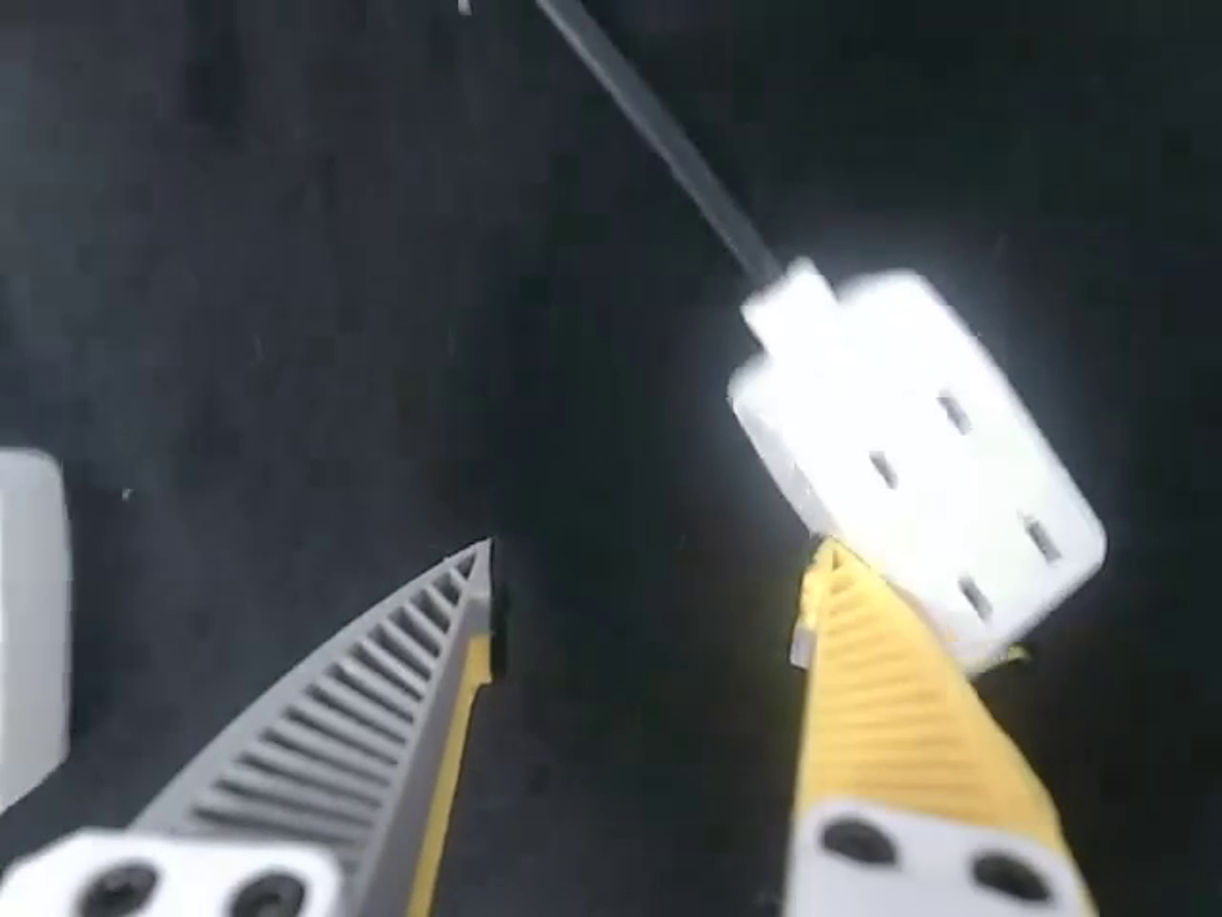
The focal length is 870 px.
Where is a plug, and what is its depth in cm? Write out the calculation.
Location: (892, 434)
Edges: (811, 528), (1003, 376)
Size in pixels = √((1003 - 811)² + (528 - 376)²) = 245 px
Physical size ≈ 3.5 cm
Distance from the camera = focal length · physical size / size in pixels = 870 · 3.5 / 245 = 12.4 cm
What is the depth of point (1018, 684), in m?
0.144
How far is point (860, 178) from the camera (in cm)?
13.3
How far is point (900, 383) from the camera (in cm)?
12.4
